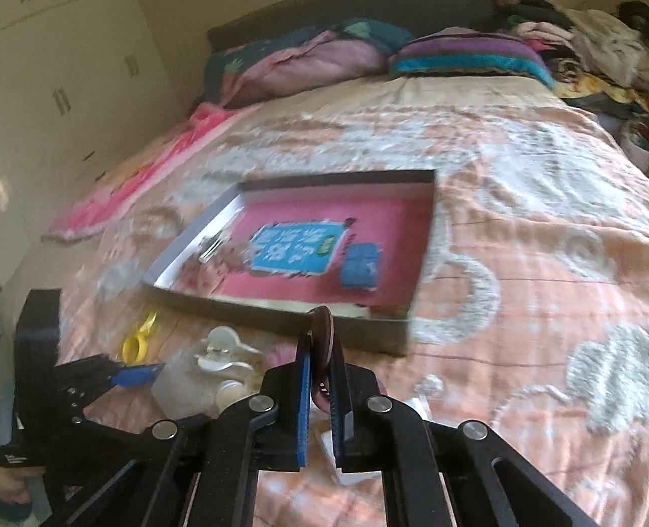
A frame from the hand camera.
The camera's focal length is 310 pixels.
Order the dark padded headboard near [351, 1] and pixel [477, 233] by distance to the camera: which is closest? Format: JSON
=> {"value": "pixel [477, 233]"}
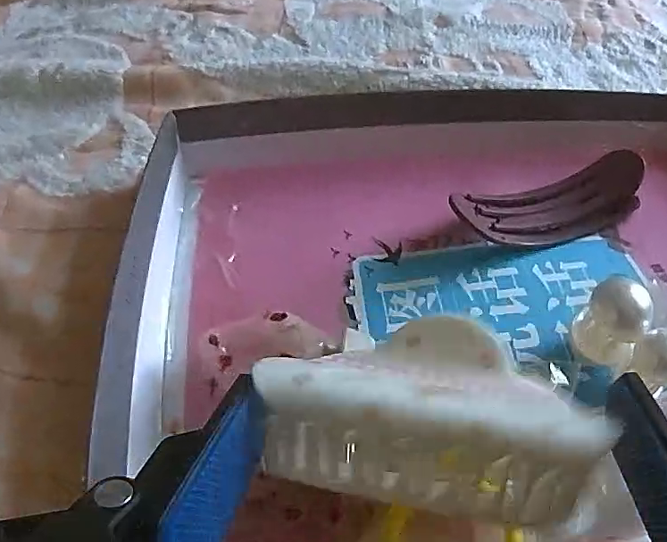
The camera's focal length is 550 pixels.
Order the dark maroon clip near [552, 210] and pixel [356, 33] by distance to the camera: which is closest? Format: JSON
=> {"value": "dark maroon clip near [552, 210]"}
